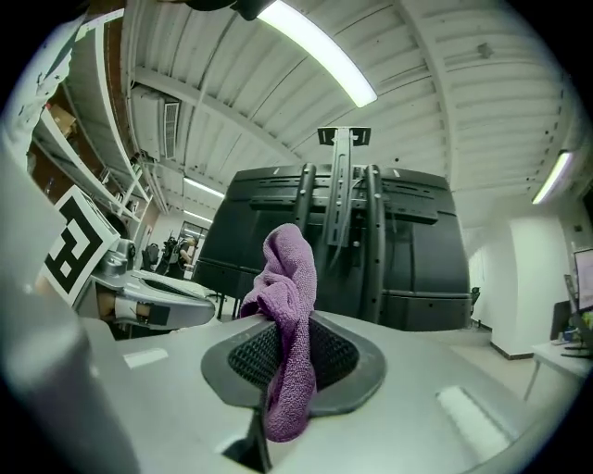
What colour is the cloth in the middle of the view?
Purple
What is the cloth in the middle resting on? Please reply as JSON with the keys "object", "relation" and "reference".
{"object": "cloth", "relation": "on", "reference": "black mesh piece with a dark rim"}
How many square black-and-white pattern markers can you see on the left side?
There is one black-and-white pattern marker on the left side.
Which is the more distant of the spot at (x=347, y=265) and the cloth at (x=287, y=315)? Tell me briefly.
Probably the spot at (x=347, y=265).
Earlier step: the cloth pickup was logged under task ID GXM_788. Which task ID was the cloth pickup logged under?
The cloth pickup was logged under task ID GXM_788.
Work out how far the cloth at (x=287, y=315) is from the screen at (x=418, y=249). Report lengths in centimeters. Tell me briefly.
Looks like 52.0 centimeters.
